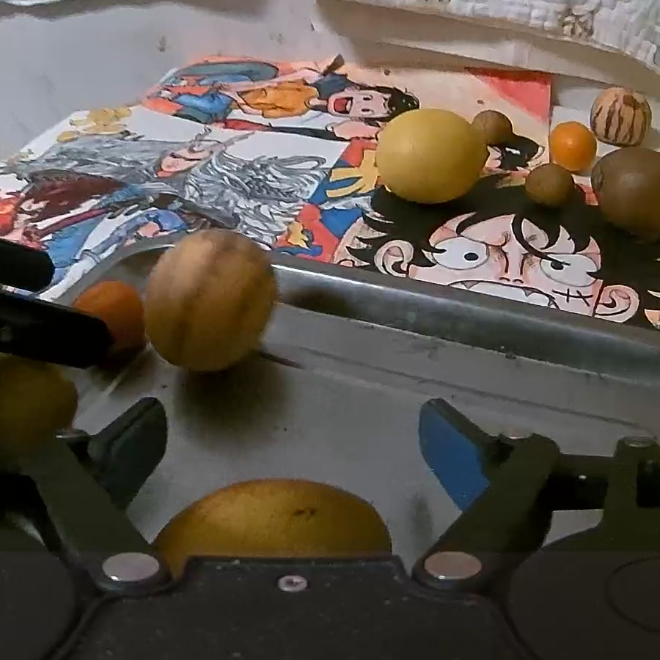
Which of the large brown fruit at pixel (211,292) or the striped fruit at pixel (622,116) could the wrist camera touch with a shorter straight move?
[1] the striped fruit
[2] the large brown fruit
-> [2]
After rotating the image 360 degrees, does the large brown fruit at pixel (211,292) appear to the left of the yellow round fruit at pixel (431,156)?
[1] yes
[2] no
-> [1]
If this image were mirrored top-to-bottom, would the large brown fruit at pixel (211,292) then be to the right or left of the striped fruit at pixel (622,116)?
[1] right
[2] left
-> [2]
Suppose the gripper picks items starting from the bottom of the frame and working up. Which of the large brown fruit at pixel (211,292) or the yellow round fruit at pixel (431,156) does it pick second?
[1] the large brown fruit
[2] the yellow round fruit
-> [2]
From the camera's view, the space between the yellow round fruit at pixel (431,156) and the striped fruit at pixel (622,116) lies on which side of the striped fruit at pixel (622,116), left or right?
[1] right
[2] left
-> [2]
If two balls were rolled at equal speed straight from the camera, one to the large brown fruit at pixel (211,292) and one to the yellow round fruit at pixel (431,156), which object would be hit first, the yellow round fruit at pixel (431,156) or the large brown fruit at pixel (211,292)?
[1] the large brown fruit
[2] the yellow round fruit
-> [1]
